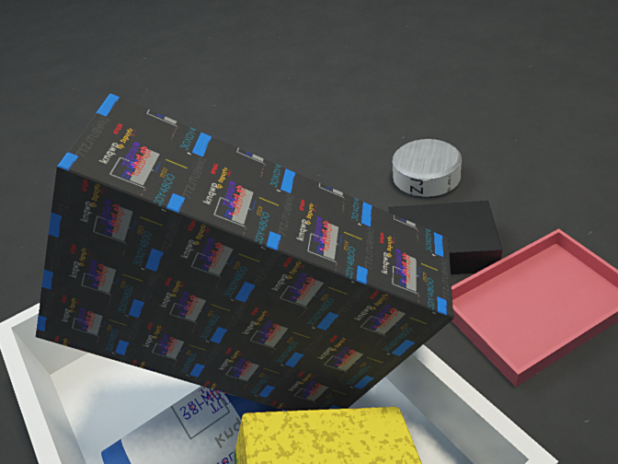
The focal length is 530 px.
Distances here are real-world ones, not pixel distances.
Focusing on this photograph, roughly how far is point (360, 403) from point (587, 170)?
42.0 cm

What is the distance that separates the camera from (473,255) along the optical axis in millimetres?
525

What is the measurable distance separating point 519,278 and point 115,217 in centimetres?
40.2

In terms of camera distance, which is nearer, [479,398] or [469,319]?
[479,398]

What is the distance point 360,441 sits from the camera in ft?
1.06

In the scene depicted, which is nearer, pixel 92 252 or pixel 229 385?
pixel 92 252

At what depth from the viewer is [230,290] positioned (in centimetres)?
30.4

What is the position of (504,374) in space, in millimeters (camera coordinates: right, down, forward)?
(169, 123, 449)

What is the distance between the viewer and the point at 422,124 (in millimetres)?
771

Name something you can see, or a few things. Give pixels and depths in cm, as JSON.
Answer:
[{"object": "box", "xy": [231, 267], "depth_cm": 28.9}, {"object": "can", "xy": [427, 168], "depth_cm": 63.2}, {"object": "tray", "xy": [542, 304], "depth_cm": 49.7}]

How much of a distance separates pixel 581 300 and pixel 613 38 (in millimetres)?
633

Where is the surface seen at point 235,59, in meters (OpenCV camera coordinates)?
(-0.140, -0.332, 1.038)

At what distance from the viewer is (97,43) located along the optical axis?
119.8 centimetres

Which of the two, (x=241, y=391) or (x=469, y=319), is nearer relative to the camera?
(x=241, y=391)

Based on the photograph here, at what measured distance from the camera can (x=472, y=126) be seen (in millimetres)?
750

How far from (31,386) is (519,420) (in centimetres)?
38.4

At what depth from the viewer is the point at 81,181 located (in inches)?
10.13

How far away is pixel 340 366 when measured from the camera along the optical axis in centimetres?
35.0
